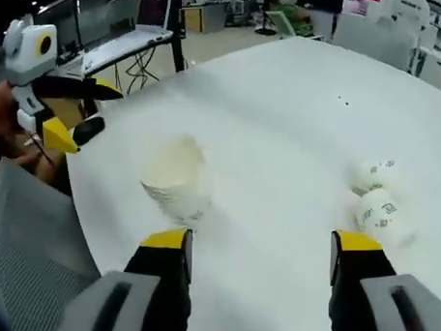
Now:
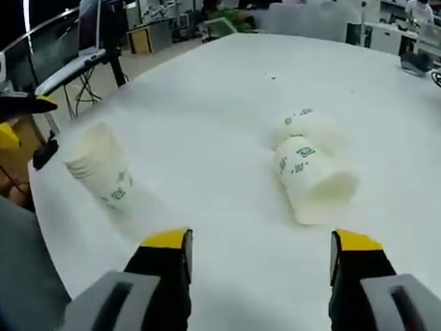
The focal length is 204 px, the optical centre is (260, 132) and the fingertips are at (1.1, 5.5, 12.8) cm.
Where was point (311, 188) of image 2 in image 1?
[390, 243]
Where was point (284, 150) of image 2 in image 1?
[370, 201]
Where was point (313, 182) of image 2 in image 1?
[393, 238]
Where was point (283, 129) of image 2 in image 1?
[367, 176]
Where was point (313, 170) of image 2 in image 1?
[394, 228]
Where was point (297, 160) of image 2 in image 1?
[382, 215]
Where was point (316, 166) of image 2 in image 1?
[396, 225]
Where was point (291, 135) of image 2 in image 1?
[374, 185]
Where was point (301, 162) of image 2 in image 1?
[386, 218]
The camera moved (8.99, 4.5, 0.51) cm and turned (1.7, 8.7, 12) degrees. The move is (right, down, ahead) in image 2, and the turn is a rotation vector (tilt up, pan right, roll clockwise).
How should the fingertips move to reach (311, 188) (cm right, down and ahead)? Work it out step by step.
Match in image 1: (390, 243)
Lens distortion: too large to triangulate
Depth ≈ 17.5 cm
Right of the camera ≈ 4.6 cm
Down from the camera ≈ 5.0 cm
Offset = (right, down, depth) - fingertips = (4.6, 5.0, 17.5) - (1.1, 5.5, 12.8) = (3.5, -0.5, 4.7) cm
Is that point where the fingertips would close? no
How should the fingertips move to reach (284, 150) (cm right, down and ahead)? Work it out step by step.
Match in image 1: (370, 201)
Lens distortion: too large to triangulate
Depth ≈ 22.8 cm
Right of the camera = (x - centre x) * depth / focal length = (284 - 260) * 22.8 / 204 = 2.7 cm
Down from the camera = (y - centre y) * depth / focal length = (150 - 132) * 22.8 / 204 = 2.0 cm
Offset = (right, down, depth) - fingertips = (2.7, 2.0, 22.8) - (1.1, 5.5, 12.8) = (1.6, -3.5, 10.0) cm
Is that point where the fingertips would close? no
